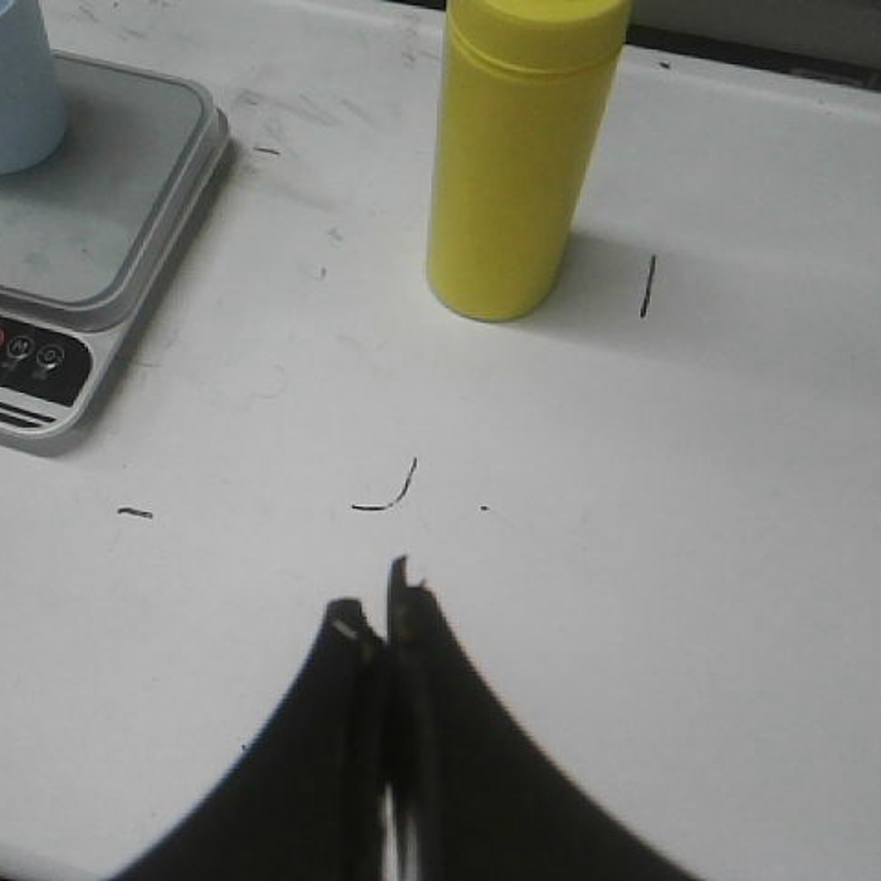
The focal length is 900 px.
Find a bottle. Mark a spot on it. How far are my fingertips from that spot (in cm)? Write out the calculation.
Where the fingertips would meet: at (390, 667), depth ≈ 11.7 cm
Bottle: at (529, 65), depth ≈ 29.5 cm
Forward = object depth − fingertip depth = 29.5 − 11.7 = 17.8 cm
Right of the fingertips ≈ 5.0 cm
Down from the fingertips ≈ -14.7 cm
Distance = √(forward² + right² + down²) = √(17.8² + 5.0² + (-14.7)²) = 23.6 cm
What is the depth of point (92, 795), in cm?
32.7
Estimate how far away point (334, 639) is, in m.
0.099
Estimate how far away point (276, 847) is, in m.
0.064
